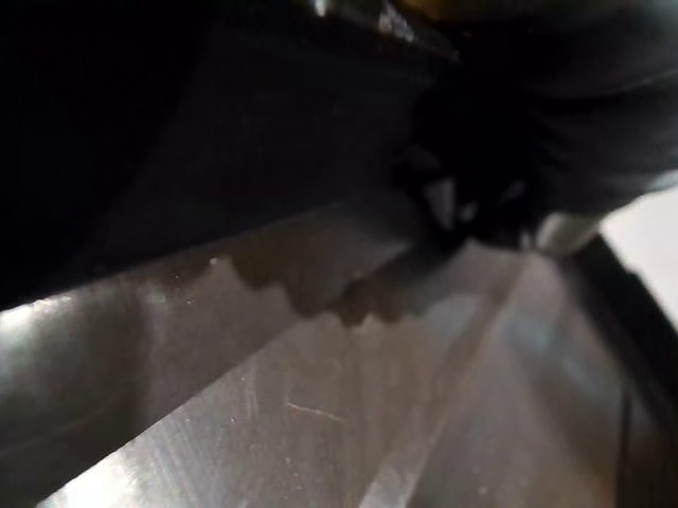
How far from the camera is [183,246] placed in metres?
0.050

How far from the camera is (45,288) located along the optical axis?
0.039m
